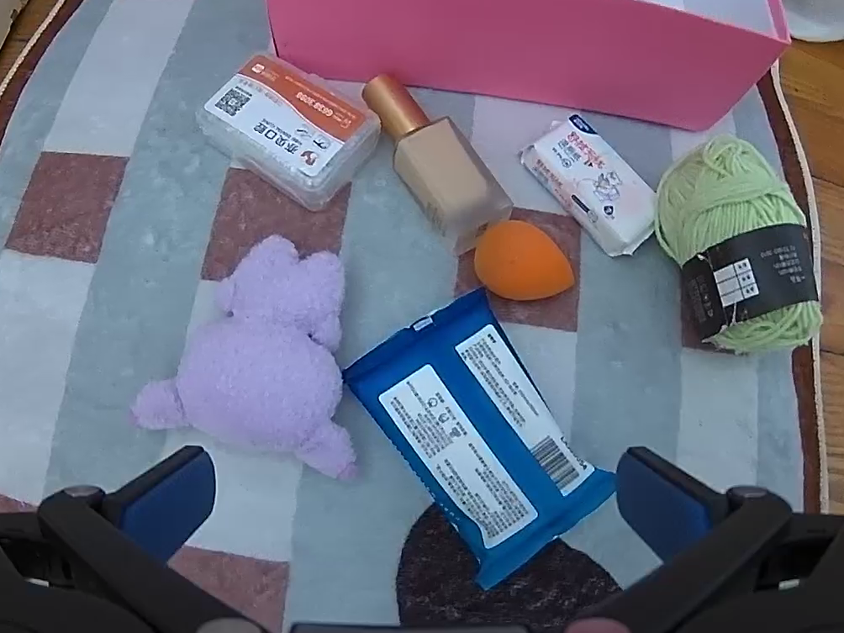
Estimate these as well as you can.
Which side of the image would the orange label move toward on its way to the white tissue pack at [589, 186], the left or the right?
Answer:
Right
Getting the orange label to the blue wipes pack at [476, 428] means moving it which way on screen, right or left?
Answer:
Right
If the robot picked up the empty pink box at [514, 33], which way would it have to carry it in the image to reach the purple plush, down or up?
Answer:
Down
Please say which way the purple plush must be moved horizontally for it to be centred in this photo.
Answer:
Right
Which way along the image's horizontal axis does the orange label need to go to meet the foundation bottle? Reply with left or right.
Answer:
Right
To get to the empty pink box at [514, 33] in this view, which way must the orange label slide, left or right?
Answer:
Right
